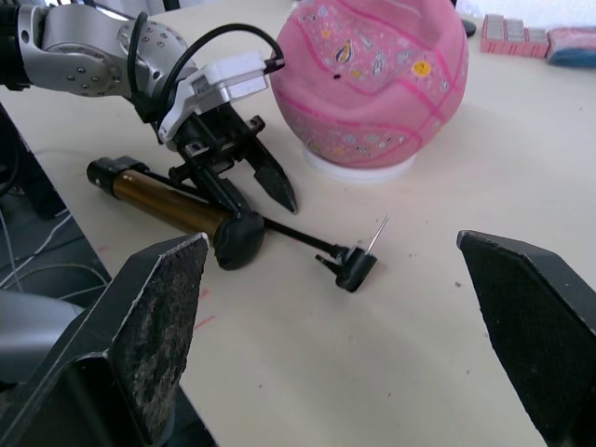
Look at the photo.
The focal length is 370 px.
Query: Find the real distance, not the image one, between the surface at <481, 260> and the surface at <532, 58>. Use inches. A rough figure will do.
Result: 24in
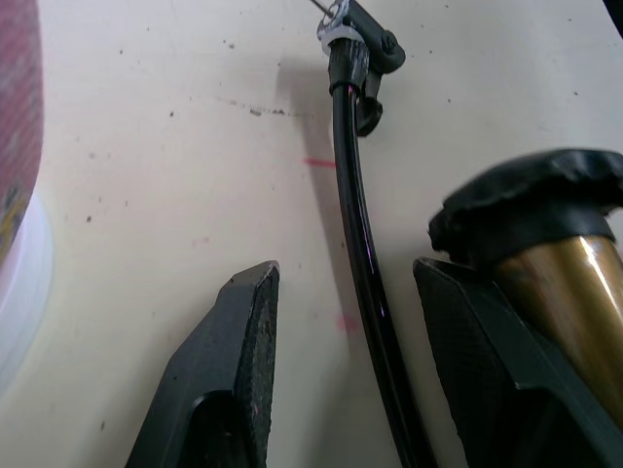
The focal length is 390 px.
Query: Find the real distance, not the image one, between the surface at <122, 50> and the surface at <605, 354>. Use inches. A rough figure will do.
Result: 6in
